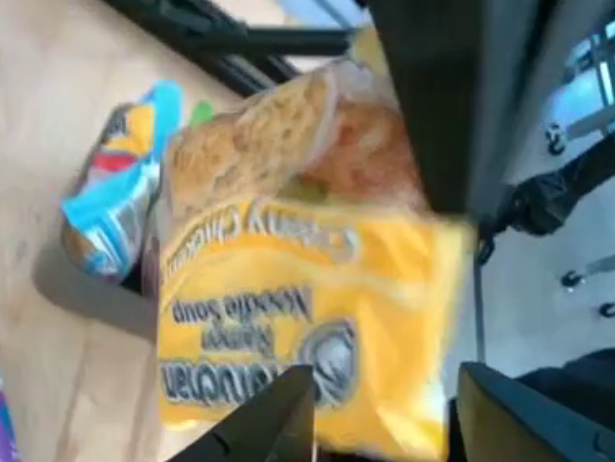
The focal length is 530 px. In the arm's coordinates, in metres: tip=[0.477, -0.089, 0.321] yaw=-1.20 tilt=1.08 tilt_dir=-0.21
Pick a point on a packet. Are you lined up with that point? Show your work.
Packet: pixel (296, 342)
Going straight down, the gripper lands at: (361, 386)
Gap right in the image ≈ -0.003 m
Gap up in the image ≈ 0.015 m
Image right, in the arm's axes = (cos(yaw), sin(yaw)) = (cos(-1.20), sin(-1.20)) = (0.362, -0.932)
Image up, in the arm's axes = (-sin(yaw), cos(yaw)) = (0.932, 0.362)
Move = gap right · image right + gap up · image up = -0.003 · (0.362, -0.932) + 0.015 · (0.932, 0.362) = (0.013, 0.008) m
New position = tip + move = (0.477, -0.089) + (0.013, 0.008) = (0.490, -0.081) m
Length of the move = √(0.013² + 0.008²) = 0.015 m
Lined up (within 0.02 m)? 0.015 < 0.02, so yes
